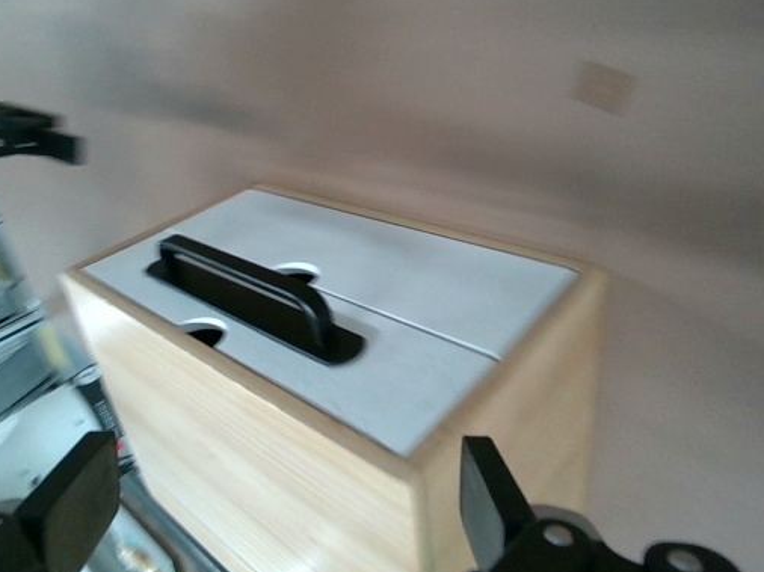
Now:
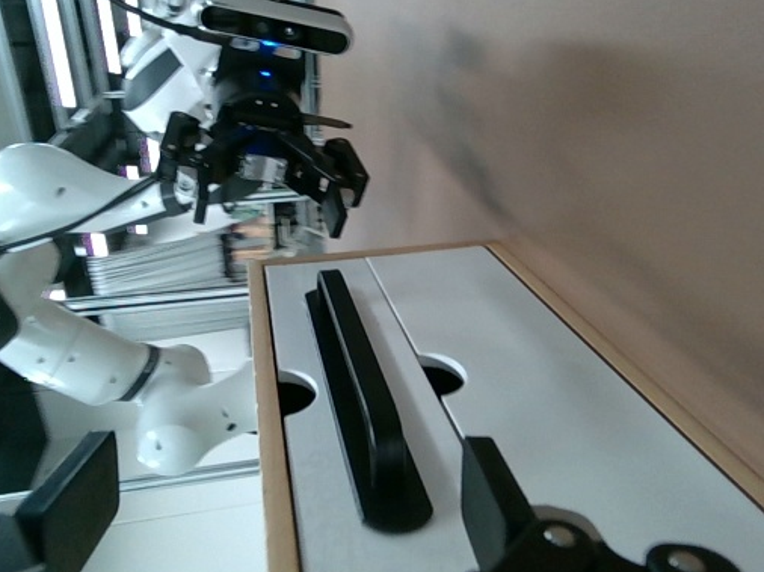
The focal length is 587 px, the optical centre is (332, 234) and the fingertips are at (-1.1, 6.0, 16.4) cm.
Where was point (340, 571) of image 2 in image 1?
[339, 394]
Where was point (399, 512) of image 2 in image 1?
[343, 349]
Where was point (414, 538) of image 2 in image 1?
[364, 355]
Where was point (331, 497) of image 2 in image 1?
[295, 367]
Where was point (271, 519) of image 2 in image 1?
[272, 398]
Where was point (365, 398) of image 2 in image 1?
[286, 290]
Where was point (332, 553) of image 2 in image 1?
[325, 389]
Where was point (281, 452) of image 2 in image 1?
[235, 364]
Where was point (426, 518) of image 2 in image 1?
[361, 343]
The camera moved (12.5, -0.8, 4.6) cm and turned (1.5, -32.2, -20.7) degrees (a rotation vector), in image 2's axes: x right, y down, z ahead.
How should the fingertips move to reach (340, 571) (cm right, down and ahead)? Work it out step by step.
In image 1: (339, 394)
Lens distortion: small
Corrected for the turn = (339, 394) rotated by (-1.5, 32.2, 20.7) degrees = (627, 494)
Parallax in x = 627 - 340 = 287 px
Pixels from centre = 627 - 332 = 295 px
Depth = (focal length * move right - pixels from centre * move ahead) / parallax = (587 * 12.5 - 295 * 4.6) / 287 = (7337.5 - 1357) / 287 = 5980.5 / 287 = 20.8 cm
Right of the camera: about 0.3 cm
Down from the camera: about 12.1 cm
From the fingertips = (right, down, depth) - fingertips = (0.3, 12.1, 20.8) - (-1.1, 6.0, 16.4) = (1.4, 6.1, 4.4) cm
Is that point where the fingertips would close? no
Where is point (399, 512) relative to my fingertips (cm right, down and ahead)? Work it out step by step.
In image 1: (343, 349)
Lens distortion: small
Corrected for the turn = (343, 349) rotated by (-1.5, 32.2, 20.7) degrees = (652, 449)
Parallax in x = 652 - 399 = 253 px
Pixels from centre = 652 - 332 = 320 px
Depth = (focal length * move right - pixels from centre * move ahead) / parallax = (587 * 12.5 - 320 * 4.6) / 253 = (7337.5 - 1472) / 253 = 5865.5 / 253 = 23.2 cm
Right of the camera = (x - centre x) * depth / focal length = (399 - 332) * 23.2 / 587 = 2.6 cm
Down from the camera = (y - centre y) * depth / focal length = (512 - 234) * 23.2 / 587 = 11.0 cm
From the fingertips = (right, down, depth) - fingertips = (2.6, 11.0, 23.2) - (-1.1, 6.0, 16.4) = (3.7, 5.0, 6.8) cm
Is that point where the fingertips would close? no
